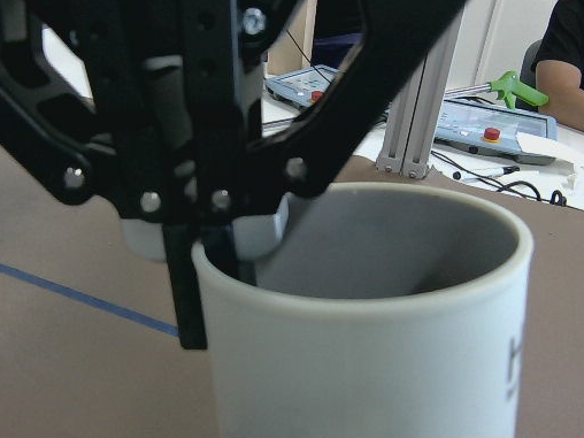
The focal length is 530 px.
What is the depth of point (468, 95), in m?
1.22
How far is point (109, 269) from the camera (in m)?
0.51
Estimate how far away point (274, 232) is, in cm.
14.4
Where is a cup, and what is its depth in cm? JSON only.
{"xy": [371, 347], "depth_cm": 10.9}
